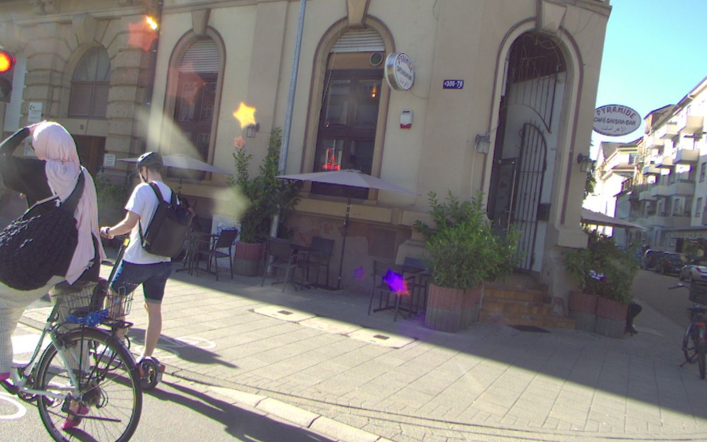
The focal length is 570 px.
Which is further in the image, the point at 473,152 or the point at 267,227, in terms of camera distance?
the point at 267,227

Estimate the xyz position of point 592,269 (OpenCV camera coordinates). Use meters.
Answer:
(4.16, 0.82, 10.56)

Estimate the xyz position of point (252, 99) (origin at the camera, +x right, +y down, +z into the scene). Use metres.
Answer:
(-2.18, -2.50, 12.00)

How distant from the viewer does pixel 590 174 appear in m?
10.7

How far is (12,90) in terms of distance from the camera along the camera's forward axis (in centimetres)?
778

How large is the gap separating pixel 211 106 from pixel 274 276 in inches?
229

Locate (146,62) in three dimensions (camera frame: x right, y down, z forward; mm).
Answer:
(-5106, -3746, 13567)

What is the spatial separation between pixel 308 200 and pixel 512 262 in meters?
3.93

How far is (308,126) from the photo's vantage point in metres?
11.4

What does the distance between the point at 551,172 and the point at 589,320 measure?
2.61 m

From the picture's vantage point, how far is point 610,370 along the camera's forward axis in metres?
7.71

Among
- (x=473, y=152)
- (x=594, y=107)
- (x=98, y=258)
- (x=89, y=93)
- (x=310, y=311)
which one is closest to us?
(x=98, y=258)

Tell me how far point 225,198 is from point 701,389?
28.6 feet

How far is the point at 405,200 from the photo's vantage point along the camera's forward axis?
10545 millimetres

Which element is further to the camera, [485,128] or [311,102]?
[311,102]

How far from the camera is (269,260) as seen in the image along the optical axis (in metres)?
11.2

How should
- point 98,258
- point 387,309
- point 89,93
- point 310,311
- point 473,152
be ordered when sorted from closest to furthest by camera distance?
point 98,258
point 310,311
point 387,309
point 473,152
point 89,93

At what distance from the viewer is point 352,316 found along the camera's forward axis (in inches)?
336

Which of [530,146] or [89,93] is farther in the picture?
[89,93]

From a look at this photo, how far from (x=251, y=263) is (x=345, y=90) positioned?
4388 millimetres

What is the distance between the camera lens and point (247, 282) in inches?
400

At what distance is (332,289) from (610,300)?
4797mm

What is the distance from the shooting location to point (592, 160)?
1064cm
